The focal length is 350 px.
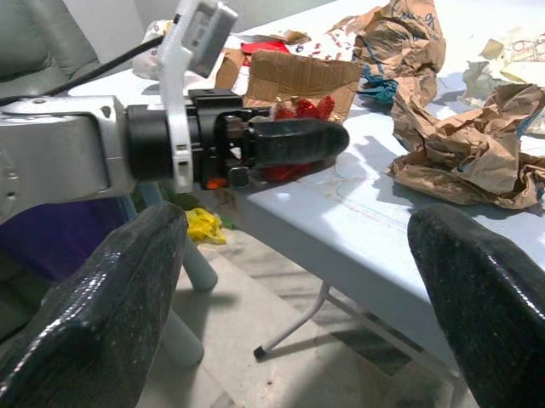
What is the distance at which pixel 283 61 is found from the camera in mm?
324

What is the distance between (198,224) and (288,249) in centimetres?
101.4

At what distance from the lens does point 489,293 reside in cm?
6.6

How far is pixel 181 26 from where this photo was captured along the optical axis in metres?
0.186

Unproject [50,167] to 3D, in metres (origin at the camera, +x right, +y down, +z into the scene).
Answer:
(-0.109, -0.017, 0.170)

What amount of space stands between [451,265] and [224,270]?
3.667ft

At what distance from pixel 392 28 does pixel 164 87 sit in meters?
0.221

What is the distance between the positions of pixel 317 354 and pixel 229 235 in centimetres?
53.8

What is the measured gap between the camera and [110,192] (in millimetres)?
192

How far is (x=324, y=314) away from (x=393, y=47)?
81.2 cm

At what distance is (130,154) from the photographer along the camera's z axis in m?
0.190

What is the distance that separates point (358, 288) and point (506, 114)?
0.416 feet

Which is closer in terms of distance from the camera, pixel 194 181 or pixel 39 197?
pixel 39 197

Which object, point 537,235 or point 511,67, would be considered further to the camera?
point 511,67

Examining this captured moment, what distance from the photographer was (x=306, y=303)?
39.71 inches

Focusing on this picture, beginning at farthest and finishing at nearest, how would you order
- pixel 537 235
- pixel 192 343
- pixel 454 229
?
pixel 192 343 > pixel 537 235 > pixel 454 229

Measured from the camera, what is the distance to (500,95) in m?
0.191

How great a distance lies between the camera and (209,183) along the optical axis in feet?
0.695

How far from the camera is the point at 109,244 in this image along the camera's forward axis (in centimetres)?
7.1

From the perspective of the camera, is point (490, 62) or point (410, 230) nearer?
point (410, 230)

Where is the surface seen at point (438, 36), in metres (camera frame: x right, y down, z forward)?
(0.149, -0.146, 0.304)

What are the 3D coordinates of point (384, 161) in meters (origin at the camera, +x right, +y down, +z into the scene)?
(0.079, -0.027, 0.239)

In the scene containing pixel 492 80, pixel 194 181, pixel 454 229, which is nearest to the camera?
pixel 454 229
